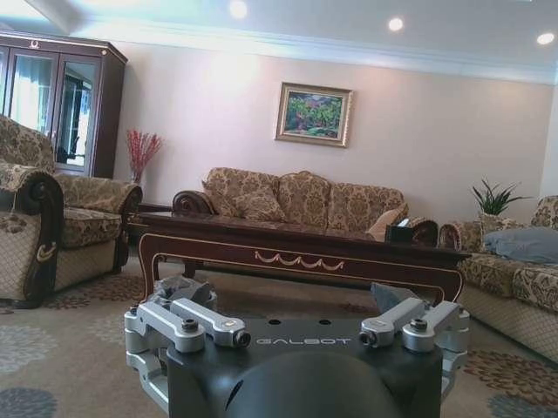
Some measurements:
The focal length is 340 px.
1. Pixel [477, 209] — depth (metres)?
3.77 m
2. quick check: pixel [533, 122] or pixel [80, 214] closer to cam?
Pixel [80, 214]
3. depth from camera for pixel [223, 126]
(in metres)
3.87 m
